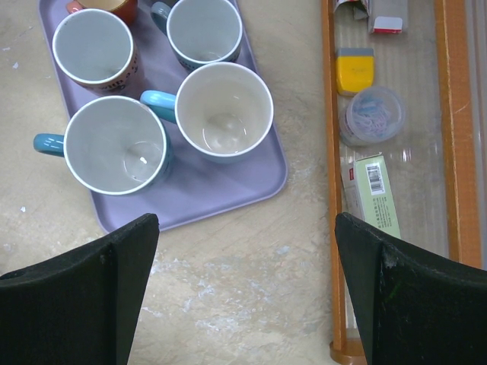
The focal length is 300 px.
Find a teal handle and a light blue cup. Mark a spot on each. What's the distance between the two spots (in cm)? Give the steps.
Teal handle: at (48, 144), depth ≈ 24.9 cm
Light blue cup: at (221, 109), depth ≈ 33.0 cm
Difference in the image plane ≈ 14.7 cm
Depth difference = 33.0 - 24.9 = 8.1 cm
Distance = √(difference in the image plane² + depth difference²) = √(14.7² + 8.1²) = 16.8 cm
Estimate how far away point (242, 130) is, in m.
0.355
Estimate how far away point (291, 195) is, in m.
0.359
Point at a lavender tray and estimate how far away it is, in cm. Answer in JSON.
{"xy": [202, 189], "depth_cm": 34.7}
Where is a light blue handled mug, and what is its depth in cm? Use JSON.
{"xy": [116, 148], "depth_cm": 30.7}
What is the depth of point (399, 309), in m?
0.086
